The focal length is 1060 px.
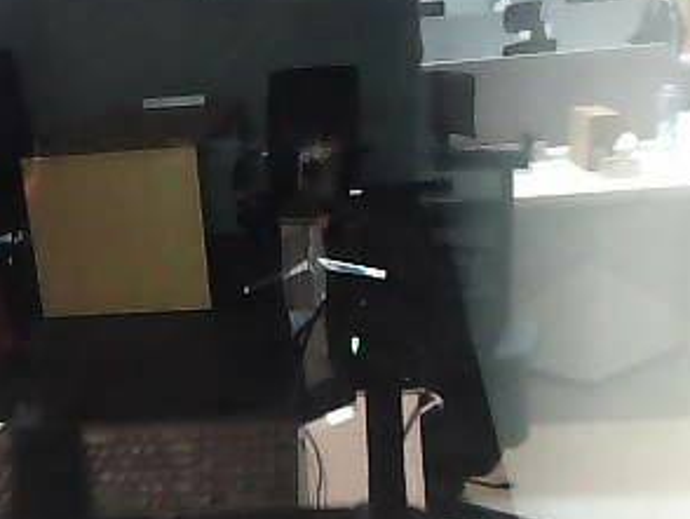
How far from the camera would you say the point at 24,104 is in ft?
5.006

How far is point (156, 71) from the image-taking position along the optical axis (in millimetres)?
1519

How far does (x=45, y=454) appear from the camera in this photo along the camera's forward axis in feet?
4.505

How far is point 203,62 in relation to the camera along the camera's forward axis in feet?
4.986

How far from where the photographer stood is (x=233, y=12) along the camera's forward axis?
4.968ft

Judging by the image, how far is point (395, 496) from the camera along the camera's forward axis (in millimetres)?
929

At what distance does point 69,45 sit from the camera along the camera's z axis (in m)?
1.511

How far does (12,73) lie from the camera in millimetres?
1518

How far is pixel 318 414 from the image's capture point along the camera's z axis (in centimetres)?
142.4

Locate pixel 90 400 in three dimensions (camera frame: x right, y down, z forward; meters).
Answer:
(-0.351, 0.194, 1.438)
